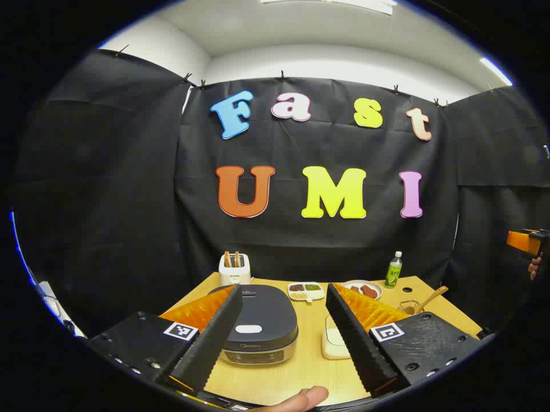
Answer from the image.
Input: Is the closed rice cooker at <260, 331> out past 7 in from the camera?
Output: Yes.
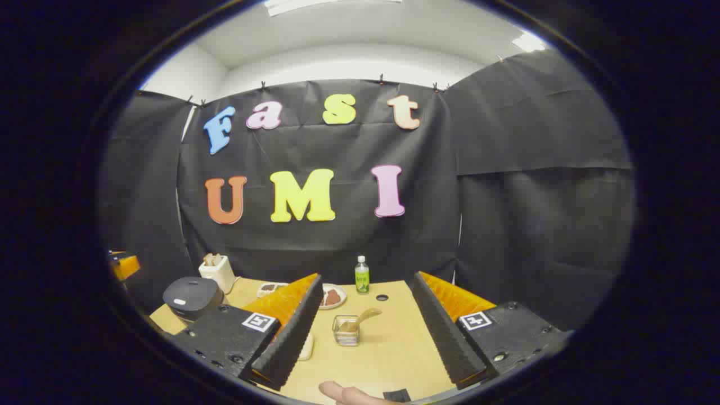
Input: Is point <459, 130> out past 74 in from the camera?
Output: No.
